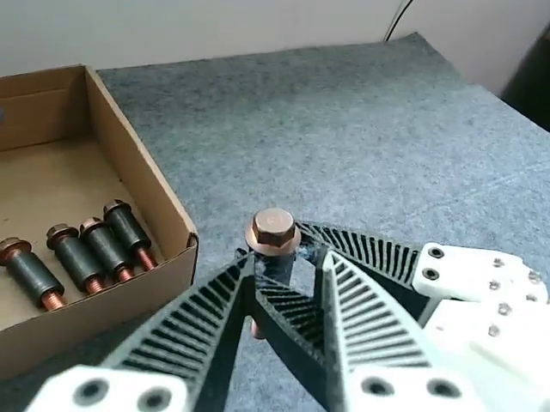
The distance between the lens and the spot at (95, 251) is 10.3 in.
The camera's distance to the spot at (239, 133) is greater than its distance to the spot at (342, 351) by 11.1 in.
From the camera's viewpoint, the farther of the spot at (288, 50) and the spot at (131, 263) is the spot at (288, 50).
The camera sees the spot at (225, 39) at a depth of 19.6 in.
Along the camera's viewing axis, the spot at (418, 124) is 18.1 in out.
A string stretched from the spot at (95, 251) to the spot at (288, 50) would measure 14.8 in.
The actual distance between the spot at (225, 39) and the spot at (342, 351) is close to 19.0 in.
